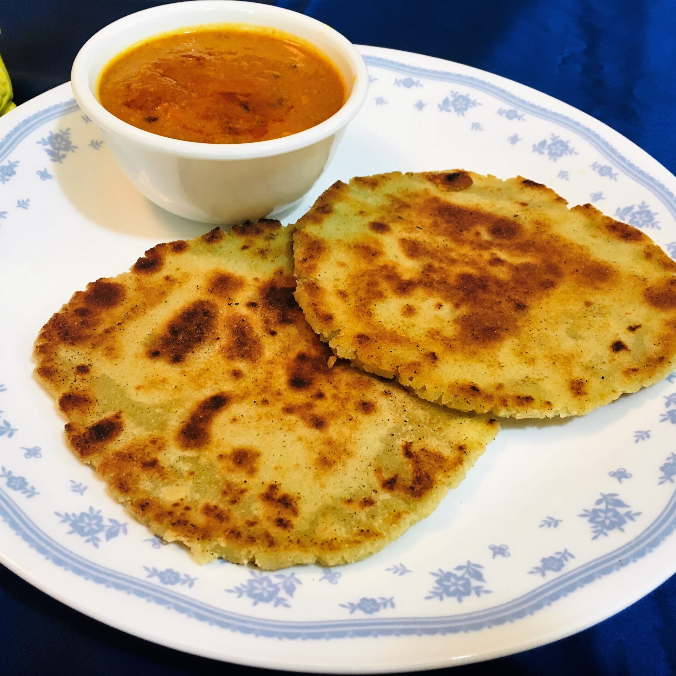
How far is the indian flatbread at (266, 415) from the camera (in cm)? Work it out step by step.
Opposite edges: (94, 280), (380, 549)
Actual size: about 11.1 cm
Size in the image = sqrt((380 - 94)^2 + (549 - 280)^2) = 393 px
Focal length: about 750 px
Distance = focal length * actual size / size in the image = 750 * 11.1 / 393 = 21.2 cm
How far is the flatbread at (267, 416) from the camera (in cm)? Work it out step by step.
Opposite edges: (97, 279), (383, 547)
Actual size: about 11.1 cm
Size in the image = sqrt((383 - 97)^2 + (547 - 279)^2) = 392 px
Distance = focal length * actual size / size in the image = 750 * 11.1 / 392 = 21.2 cm
